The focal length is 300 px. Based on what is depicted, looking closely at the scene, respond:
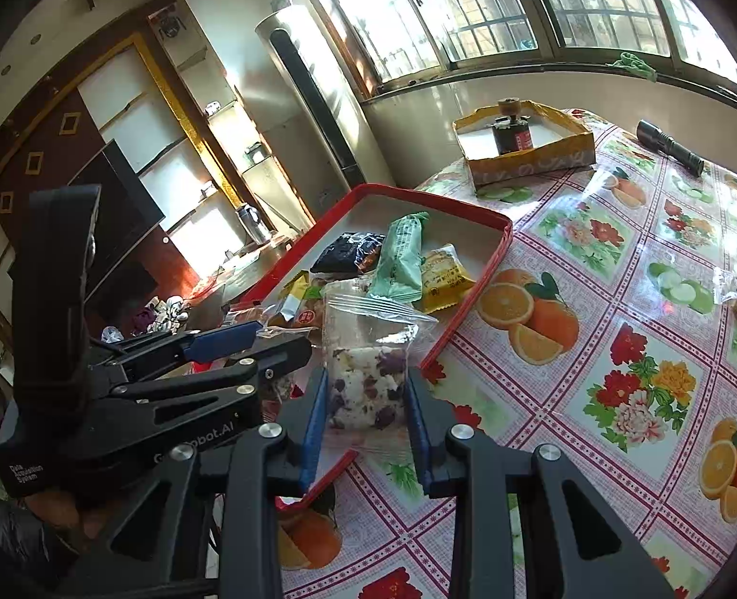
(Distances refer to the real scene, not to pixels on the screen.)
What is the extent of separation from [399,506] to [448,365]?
10.7 centimetres

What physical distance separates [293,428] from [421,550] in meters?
0.142

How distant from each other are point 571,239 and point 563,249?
0.060ft

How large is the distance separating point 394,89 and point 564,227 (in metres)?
1.891

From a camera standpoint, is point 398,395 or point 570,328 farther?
point 570,328

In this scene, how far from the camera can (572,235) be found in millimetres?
235

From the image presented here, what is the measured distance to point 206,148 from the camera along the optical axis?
5.020ft

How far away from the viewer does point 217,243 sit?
1.879 metres

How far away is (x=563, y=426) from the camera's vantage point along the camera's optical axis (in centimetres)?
15.3

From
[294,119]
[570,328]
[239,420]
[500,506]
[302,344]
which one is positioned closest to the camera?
[500,506]

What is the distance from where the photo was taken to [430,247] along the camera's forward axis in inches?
10.78

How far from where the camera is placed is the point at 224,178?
5.511 feet

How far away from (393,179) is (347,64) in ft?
3.190

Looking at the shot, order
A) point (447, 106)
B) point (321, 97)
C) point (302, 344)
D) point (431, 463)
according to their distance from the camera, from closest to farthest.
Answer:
point (431, 463) < point (302, 344) < point (447, 106) < point (321, 97)

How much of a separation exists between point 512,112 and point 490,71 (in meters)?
1.109

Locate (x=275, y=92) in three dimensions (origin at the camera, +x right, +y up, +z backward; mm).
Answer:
(-618, 1394, -1563)

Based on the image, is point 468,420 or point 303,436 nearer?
point 303,436

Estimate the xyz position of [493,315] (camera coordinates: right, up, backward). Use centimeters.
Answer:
(9.9, -1.2, -21.9)

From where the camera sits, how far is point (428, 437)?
0.076 m

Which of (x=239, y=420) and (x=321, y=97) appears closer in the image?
(x=239, y=420)

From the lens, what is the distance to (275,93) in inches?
61.61

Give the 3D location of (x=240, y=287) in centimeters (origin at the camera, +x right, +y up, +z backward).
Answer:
(-56.5, 5.3, -122.2)

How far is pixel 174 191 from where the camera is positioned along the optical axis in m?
1.548
